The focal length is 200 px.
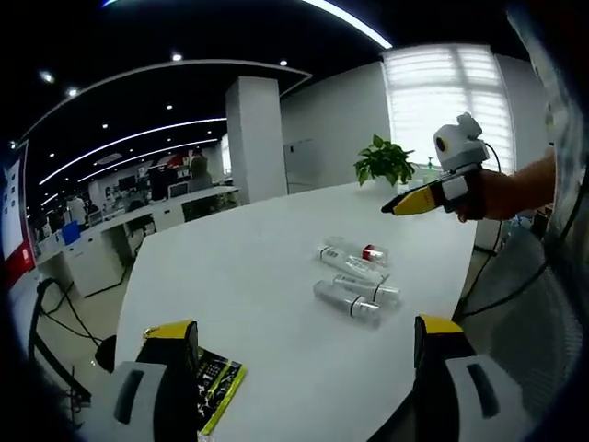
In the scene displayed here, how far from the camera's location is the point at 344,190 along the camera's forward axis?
1.374 metres

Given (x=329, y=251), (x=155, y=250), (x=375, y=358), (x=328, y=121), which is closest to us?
(x=375, y=358)

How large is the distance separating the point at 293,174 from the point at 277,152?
0.911 metres

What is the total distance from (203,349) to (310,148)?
3471 millimetres

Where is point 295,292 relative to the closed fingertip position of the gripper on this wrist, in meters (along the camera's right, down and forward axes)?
(-0.012, 0.061, 0.231)

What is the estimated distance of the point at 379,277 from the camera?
35.7 cm

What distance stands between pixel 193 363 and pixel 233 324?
23.7 centimetres

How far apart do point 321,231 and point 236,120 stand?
2.687m

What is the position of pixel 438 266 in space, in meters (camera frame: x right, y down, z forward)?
(0.310, 0.076, 0.364)

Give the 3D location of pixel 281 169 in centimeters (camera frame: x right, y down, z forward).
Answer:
(-35.2, -99.9, 293.9)

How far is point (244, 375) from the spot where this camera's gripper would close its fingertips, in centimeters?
16.4

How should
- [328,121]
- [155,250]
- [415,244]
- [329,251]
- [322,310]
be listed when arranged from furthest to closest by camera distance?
1. [328,121]
2. [155,250]
3. [415,244]
4. [329,251]
5. [322,310]

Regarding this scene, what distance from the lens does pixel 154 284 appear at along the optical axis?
1.271 ft

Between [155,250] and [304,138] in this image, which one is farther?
[304,138]

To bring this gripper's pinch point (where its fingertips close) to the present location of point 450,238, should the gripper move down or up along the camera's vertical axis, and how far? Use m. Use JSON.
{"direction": "up", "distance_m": 0.033}

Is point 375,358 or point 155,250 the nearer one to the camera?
point 375,358

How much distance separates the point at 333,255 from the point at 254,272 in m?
0.185

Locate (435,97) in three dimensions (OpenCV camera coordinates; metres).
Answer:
(1.614, -1.663, 1.508)

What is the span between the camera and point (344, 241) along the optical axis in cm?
45.5

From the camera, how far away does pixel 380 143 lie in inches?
42.23

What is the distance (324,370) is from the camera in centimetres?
19.6

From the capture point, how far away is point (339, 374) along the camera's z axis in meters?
0.188

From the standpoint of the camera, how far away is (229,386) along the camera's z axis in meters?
0.172

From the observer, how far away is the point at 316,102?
112.71 inches

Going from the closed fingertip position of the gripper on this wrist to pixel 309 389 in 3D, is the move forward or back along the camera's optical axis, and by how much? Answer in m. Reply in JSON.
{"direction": "forward", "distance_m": 0.047}

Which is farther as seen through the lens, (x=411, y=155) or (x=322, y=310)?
(x=411, y=155)

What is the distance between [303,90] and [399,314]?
12.895 feet
